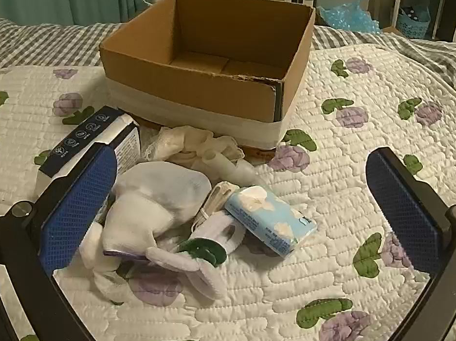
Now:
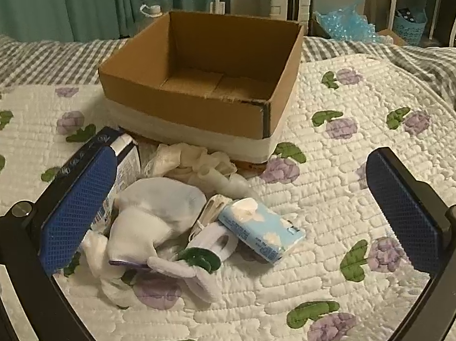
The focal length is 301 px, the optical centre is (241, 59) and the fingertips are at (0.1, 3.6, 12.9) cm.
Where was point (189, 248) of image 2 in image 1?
[192, 239]
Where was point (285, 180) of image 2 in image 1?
[295, 168]
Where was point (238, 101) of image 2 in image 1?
[250, 79]
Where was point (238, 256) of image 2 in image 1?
[244, 248]
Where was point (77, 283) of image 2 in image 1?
[67, 276]
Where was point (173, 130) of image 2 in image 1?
[178, 112]
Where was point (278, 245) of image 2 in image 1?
[290, 236]
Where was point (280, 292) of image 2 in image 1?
[289, 289]
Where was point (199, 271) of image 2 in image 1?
[203, 264]
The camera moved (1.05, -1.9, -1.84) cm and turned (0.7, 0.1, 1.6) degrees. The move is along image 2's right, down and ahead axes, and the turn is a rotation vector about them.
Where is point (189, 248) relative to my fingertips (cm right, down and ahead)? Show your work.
In image 1: (192, 239)
Lens distortion: too large to triangulate
Depth by eye ≈ 22.2 cm
Right of the camera ≈ -4.6 cm
Down from the camera ≈ 16.6 cm
Offset = (right, down, depth) − fingertips = (-4.6, 16.6, 22.2) − (0.1, 3.6, 12.9) = (-4.7, 13.0, 9.3) cm
If I closed now, would that point be between the fingertips? no
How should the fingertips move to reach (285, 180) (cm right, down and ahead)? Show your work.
In image 1: (295, 168)
Lens distortion: small
Without the rotation = (295, 168) rotated by (-0.7, -0.1, -1.6) degrees = (298, 171)
Parallax in x = 298 − 285 = 13 px
Pixels from centre = 298 − 241 = 57 px
Depth = (focal length × move right − pixels from centre × move ahead) / parallax = (301 × 1.05 − 57 × (-1.84)) / 13 = (316.05 − (-104.88)) / 13 = 420.93 / 13 = 32.4 cm
Right of the camera ≈ 5.1 cm
Down from the camera ≈ 14.0 cm
Offset = (right, down, depth) − fingertips = (5.1, 14.0, 32.4) − (0.1, 3.6, 12.9) = (5.0, 10.4, 19.5) cm
If I closed now, would that point be between the fingertips? no
